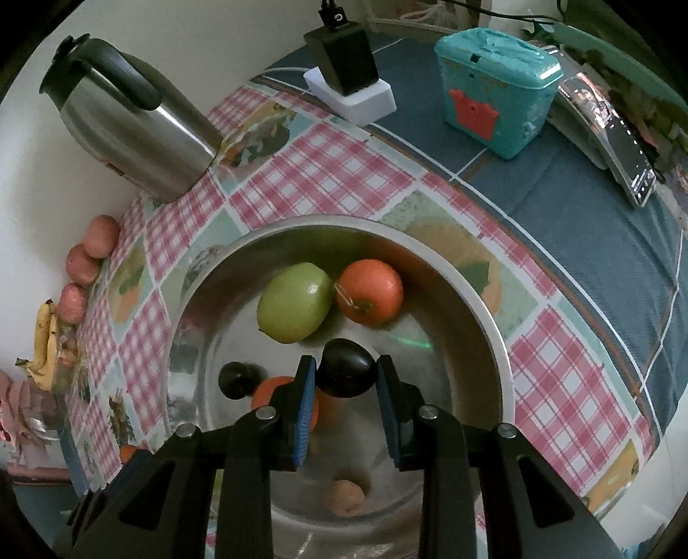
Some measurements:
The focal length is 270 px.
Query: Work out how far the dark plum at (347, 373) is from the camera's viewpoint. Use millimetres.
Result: 113 millimetres
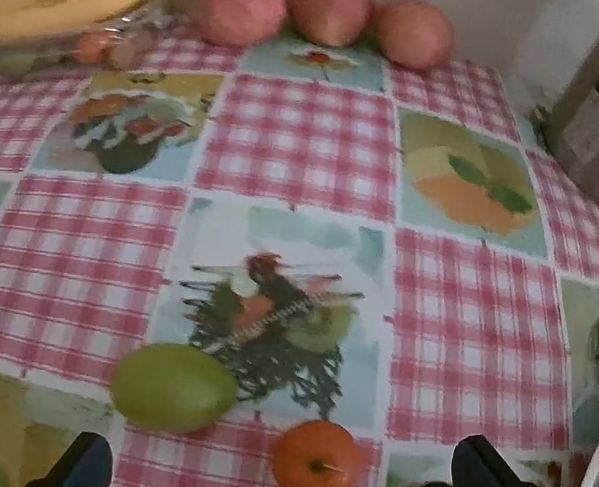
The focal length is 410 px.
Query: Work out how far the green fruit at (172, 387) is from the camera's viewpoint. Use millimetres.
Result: 151 millimetres
